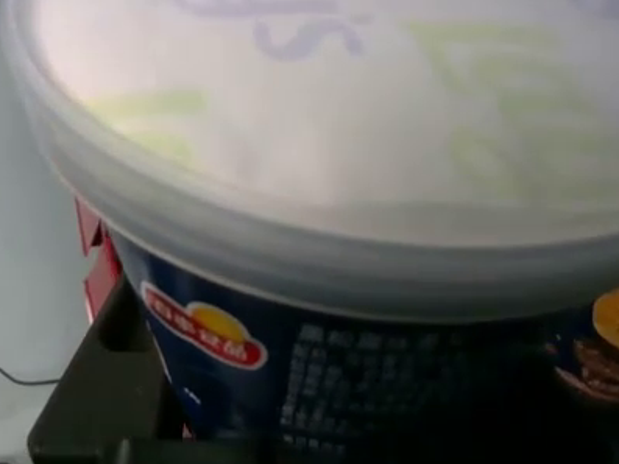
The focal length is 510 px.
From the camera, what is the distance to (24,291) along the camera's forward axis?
1.206m

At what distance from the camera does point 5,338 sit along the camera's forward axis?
1131 mm

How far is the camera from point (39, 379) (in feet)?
3.566

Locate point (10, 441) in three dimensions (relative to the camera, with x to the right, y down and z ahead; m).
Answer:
(-0.629, 0.443, 1.005)

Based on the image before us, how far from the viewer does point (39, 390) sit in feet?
3.516

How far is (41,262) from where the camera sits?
1257mm

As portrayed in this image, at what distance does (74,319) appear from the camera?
46.16 inches

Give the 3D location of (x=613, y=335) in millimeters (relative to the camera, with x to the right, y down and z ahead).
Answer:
(106, 36, 194)

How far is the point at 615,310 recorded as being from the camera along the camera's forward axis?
188 millimetres

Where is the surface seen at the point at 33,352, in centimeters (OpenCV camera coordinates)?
(-64.5, 28.4, 112.1)

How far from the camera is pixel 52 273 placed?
4.072 ft

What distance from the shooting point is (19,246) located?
1.281 m
